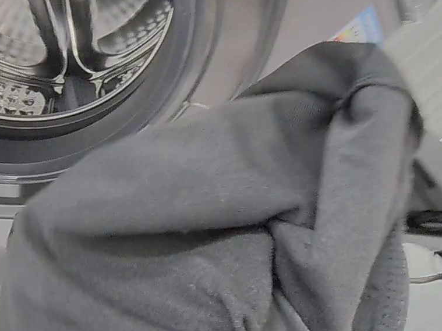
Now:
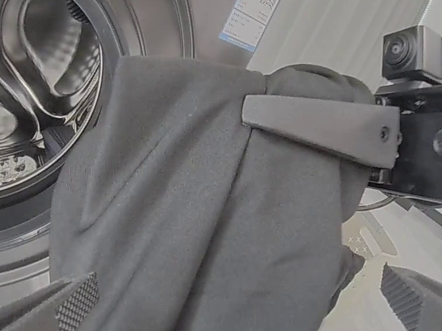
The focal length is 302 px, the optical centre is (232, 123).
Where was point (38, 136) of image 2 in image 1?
[60, 80]
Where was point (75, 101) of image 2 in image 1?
[110, 63]
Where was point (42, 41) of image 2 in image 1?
out of view
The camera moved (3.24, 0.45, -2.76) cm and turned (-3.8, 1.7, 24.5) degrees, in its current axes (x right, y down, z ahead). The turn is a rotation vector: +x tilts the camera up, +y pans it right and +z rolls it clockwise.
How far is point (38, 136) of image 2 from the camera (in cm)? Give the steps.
In image 1: (60, 80)
Lens distortion: too large to triangulate
Estimated depth ~ 54.3 cm
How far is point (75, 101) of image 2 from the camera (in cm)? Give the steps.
In image 1: (110, 63)
Lens distortion: too large to triangulate
Estimated depth ~ 57.3 cm
